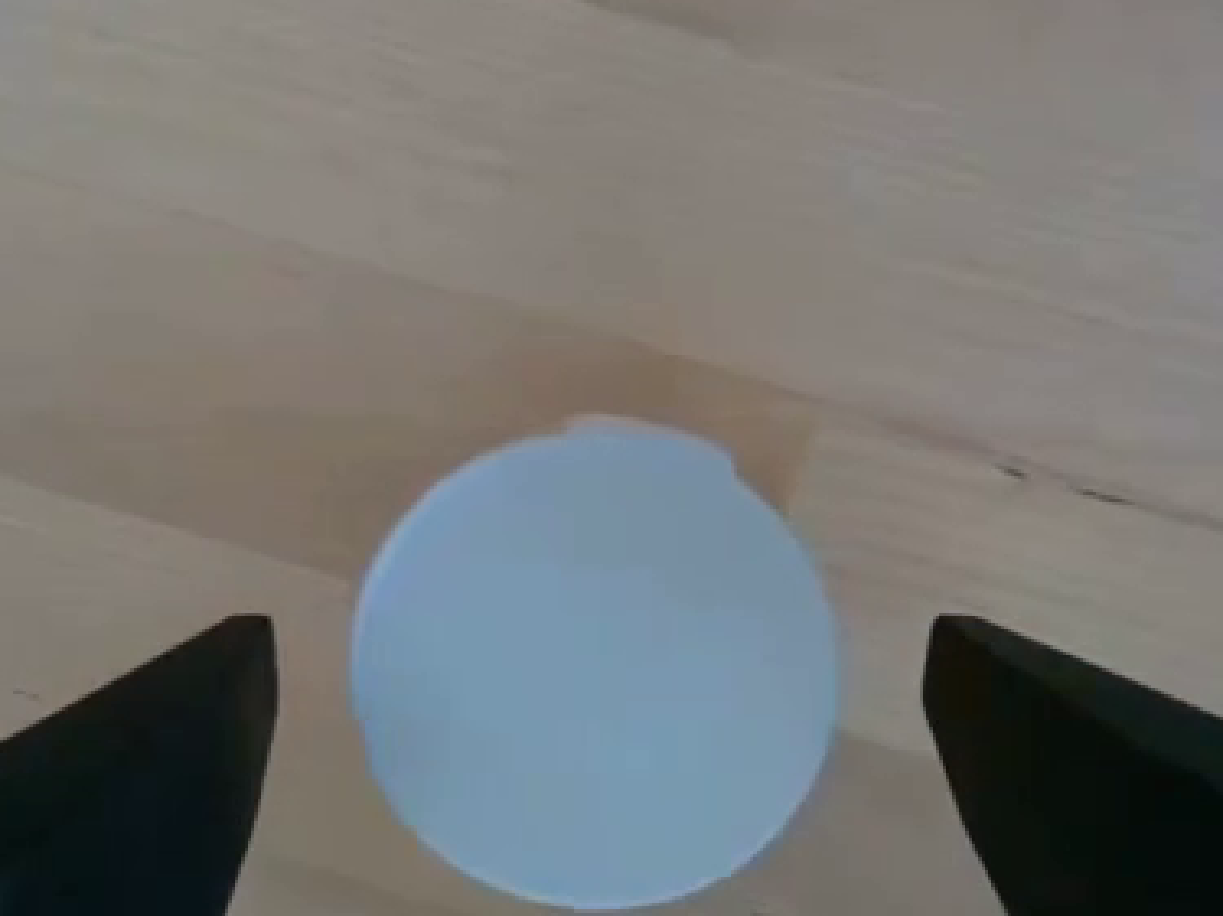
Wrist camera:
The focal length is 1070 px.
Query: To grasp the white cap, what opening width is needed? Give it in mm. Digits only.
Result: 44
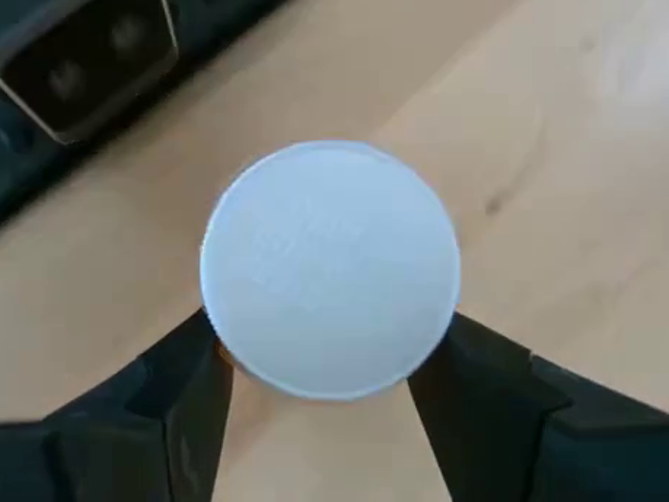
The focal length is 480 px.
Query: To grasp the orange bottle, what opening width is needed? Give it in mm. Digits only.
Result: 44
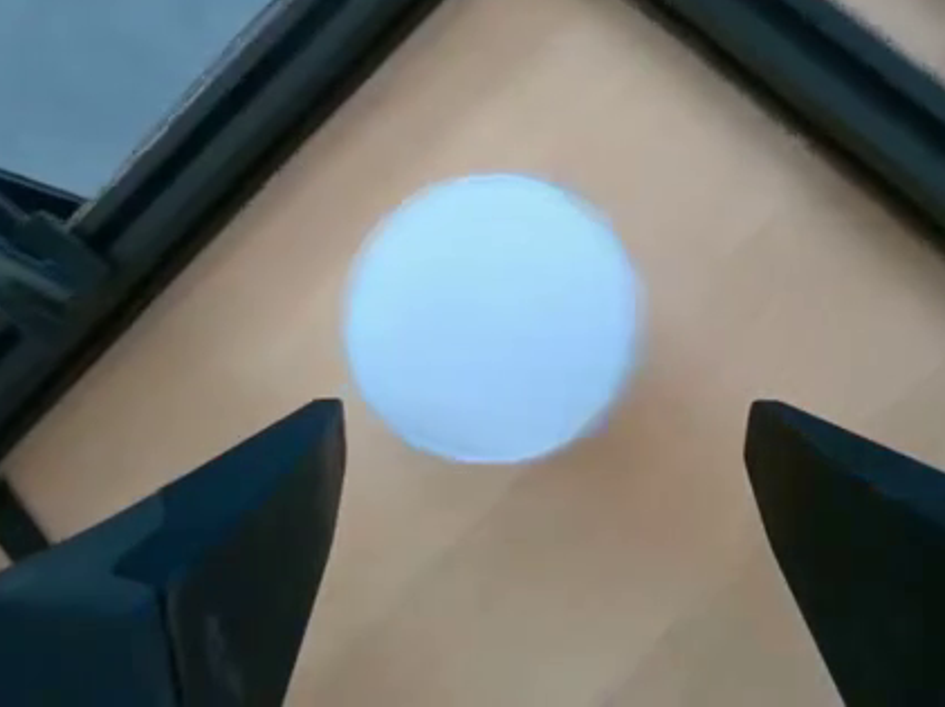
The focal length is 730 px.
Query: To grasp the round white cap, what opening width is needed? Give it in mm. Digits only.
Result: 46
